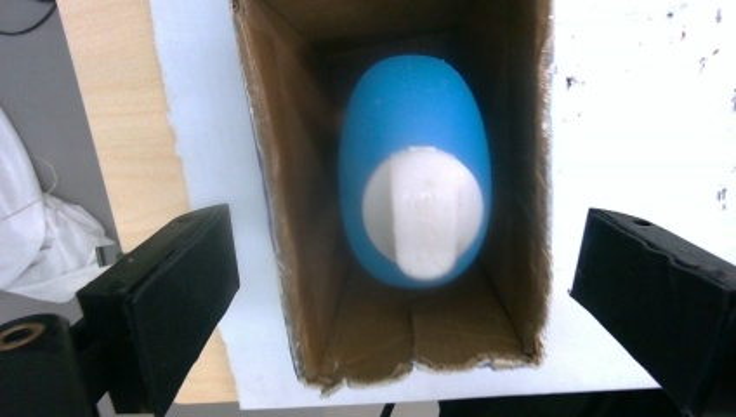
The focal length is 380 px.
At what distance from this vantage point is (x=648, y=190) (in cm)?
28.2

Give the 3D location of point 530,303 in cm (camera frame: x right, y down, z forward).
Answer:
(6.0, 3.5, 14.0)

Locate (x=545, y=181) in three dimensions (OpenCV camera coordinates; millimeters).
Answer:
(60, -9, 128)

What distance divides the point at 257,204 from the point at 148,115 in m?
0.12

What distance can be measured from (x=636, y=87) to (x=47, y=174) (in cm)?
133.8

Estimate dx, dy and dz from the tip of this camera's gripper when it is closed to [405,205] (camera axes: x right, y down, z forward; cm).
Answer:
(0.2, -0.8, 0.9)

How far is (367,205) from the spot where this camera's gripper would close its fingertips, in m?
0.02

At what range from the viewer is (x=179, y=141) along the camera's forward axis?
0.31 metres

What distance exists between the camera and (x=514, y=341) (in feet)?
0.49

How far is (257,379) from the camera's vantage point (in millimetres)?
344

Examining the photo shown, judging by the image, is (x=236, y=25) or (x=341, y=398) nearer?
(x=236, y=25)

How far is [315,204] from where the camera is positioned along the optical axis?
0.18 m

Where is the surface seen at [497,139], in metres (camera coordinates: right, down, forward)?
(0.057, -0.031, 0.168)

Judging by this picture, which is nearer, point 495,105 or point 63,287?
point 495,105

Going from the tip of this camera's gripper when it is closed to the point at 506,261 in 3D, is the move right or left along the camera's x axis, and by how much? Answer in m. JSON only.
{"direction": "right", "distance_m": 0.050}

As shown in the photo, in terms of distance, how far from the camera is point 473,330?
0.16m

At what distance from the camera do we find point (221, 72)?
296 mm

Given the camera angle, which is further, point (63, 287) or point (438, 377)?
point (63, 287)

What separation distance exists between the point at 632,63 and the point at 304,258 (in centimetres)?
27.0

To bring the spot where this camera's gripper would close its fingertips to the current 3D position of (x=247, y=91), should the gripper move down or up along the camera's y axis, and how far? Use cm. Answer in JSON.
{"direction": "up", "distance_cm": 4.8}

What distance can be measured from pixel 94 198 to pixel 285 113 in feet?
3.81

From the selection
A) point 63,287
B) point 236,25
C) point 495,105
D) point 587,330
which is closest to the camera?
point 236,25

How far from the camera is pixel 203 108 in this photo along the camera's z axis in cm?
30.3

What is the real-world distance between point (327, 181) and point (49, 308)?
1.34 meters

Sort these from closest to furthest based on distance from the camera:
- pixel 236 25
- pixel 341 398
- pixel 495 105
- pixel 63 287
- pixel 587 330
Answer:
pixel 236 25 < pixel 495 105 < pixel 587 330 < pixel 341 398 < pixel 63 287

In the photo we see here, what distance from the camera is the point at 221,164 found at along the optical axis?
12.25 inches

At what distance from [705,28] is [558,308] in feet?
0.73
